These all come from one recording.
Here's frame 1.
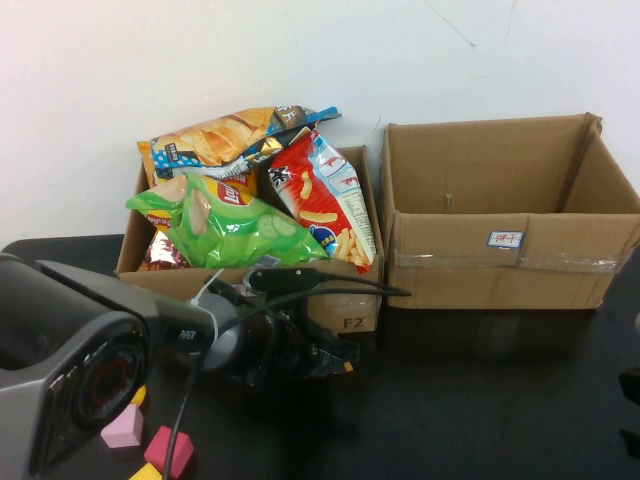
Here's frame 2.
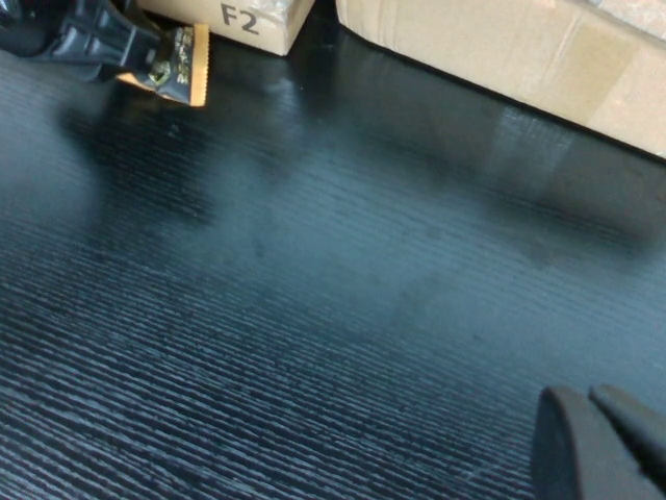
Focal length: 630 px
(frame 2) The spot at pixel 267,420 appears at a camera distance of 13.6in.
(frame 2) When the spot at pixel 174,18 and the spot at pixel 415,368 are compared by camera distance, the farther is the spot at pixel 174,18.
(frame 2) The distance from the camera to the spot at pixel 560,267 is 14.9in.
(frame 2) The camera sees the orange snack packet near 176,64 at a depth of 16.2in.
